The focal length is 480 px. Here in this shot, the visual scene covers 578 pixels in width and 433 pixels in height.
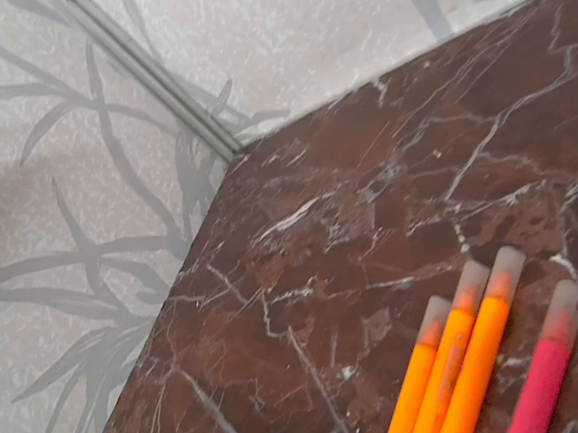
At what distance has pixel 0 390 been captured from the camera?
56.0 cm

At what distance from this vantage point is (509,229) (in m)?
0.366

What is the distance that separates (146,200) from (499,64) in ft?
1.657

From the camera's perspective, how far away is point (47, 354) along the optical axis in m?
0.610

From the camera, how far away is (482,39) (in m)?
0.524

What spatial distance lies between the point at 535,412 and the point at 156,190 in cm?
62.6

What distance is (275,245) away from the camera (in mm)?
560

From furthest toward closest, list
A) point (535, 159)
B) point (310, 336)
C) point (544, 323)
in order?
point (310, 336)
point (535, 159)
point (544, 323)

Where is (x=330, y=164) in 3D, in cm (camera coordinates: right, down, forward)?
(4.1, -5.3, 58.2)

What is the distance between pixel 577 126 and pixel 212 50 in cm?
49.4

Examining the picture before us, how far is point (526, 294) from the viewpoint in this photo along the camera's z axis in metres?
0.328

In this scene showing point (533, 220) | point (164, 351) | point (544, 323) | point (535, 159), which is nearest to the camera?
point (544, 323)

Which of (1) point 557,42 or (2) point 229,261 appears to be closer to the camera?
(1) point 557,42

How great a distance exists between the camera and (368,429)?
0.337 m

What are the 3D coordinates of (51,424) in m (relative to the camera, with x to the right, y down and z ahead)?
(-0.332, 0.273, 0.596)

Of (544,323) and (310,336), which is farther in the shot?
(310,336)

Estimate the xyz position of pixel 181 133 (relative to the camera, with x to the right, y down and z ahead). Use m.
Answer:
(-0.193, -0.132, 0.824)

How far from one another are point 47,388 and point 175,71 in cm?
50.4

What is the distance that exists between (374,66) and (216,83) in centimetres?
25.7

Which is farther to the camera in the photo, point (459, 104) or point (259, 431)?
point (459, 104)

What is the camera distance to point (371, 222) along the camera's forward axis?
0.470 meters

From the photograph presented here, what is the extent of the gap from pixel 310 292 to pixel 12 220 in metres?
0.434

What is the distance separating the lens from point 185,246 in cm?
79.3
